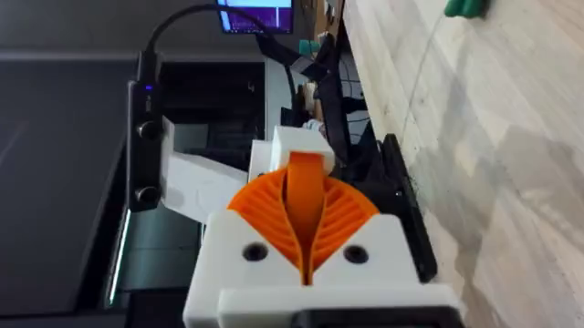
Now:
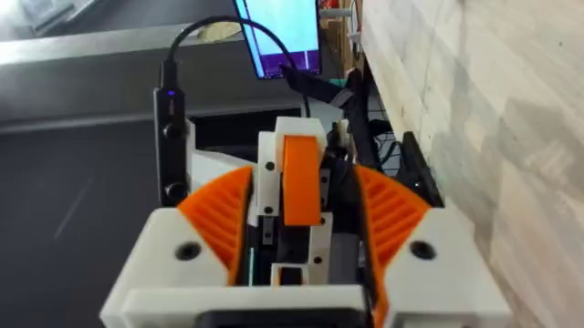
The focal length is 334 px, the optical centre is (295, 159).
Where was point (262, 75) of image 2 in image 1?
[228, 28]
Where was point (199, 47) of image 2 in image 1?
out of view
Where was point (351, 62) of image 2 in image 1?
[324, 25]
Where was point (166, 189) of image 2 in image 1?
[137, 193]
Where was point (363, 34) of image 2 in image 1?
[347, 8]
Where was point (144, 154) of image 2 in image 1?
[91, 101]
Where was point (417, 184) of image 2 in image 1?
[397, 193]
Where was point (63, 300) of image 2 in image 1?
[3, 254]
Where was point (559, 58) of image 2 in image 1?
[582, 133]
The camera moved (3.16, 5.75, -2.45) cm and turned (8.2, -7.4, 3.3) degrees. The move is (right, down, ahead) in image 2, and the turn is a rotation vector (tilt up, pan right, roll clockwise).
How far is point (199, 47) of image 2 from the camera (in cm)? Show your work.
Same point in image 1: out of view, so can't triangulate
Depth by eye: about 231.8 cm
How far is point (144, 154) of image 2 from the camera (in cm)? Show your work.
Same point in image 1: (91, 101)
Lens distortion: small
With the camera's turn undone = (91, 101) rotated by (-8.2, 7.4, -3.3) degrees = (147, 161)
Disparity in y = 161 - 154 = 7 px, too small to triangulate
Depth by eye: about 268.8 cm
